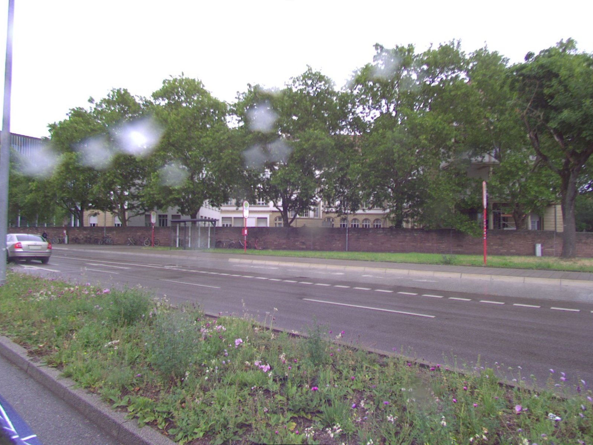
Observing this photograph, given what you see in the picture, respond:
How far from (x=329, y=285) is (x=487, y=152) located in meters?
35.6

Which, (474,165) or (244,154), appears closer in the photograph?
(244,154)

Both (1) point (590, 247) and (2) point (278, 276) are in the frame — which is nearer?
(2) point (278, 276)

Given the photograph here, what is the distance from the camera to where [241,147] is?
32.7m

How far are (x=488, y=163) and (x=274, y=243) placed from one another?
2741cm

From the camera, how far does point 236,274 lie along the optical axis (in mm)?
15269

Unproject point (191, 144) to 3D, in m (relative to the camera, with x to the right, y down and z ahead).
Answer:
(-10.82, -7.73, 37.70)

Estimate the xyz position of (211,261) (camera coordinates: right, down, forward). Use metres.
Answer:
(-5.23, 2.33, 22.59)

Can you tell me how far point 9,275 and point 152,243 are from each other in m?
26.8

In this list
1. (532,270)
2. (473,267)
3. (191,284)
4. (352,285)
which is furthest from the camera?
(473,267)

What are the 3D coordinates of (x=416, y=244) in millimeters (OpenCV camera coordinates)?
(11306, 1989, 35102)

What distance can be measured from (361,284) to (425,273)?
381 cm

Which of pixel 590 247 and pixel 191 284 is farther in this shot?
pixel 590 247

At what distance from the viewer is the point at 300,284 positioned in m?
11.8

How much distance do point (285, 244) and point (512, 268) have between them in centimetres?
2421

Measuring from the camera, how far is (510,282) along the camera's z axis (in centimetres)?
1270

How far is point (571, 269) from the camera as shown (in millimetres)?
14188

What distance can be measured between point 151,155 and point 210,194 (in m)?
6.57

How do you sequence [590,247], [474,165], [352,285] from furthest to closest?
[474,165] → [590,247] → [352,285]

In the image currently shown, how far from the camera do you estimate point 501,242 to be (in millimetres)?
34274

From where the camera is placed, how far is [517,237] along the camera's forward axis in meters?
34.2

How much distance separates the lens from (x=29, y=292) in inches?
300

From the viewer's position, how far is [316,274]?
15484 millimetres
